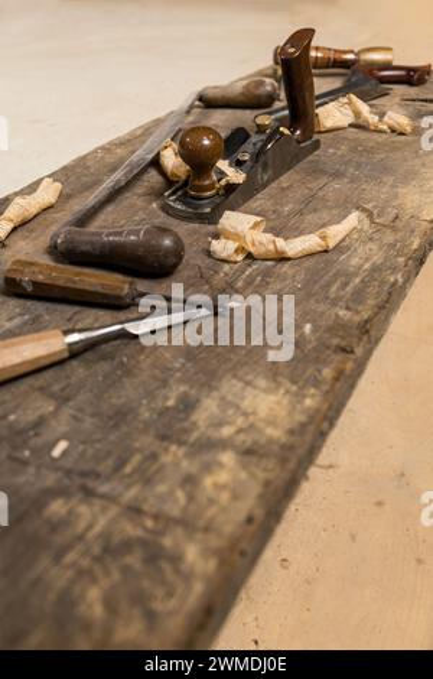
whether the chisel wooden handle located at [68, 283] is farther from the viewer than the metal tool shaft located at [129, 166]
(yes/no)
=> no
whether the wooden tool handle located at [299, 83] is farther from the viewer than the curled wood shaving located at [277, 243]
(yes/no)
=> yes
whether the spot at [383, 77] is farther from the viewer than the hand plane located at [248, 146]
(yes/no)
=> yes
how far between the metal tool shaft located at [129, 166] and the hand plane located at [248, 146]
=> around 113 mm
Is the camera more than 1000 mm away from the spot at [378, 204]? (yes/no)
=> no
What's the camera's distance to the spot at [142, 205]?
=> around 864 mm
